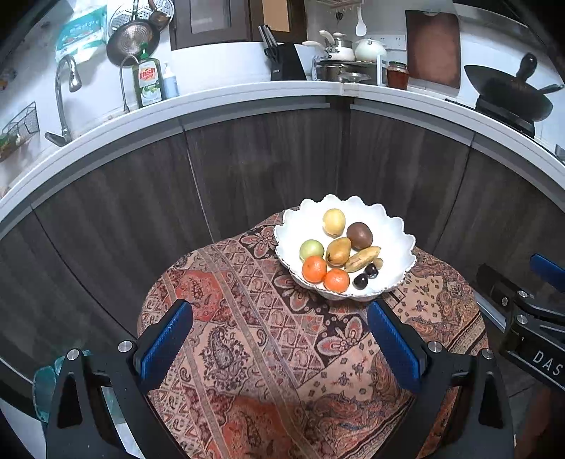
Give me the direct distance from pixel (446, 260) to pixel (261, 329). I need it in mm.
482
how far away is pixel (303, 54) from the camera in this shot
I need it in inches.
31.9
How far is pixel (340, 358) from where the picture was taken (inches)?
11.4
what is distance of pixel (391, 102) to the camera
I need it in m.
0.384
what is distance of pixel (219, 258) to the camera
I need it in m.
0.464
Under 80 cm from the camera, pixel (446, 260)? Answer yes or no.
yes
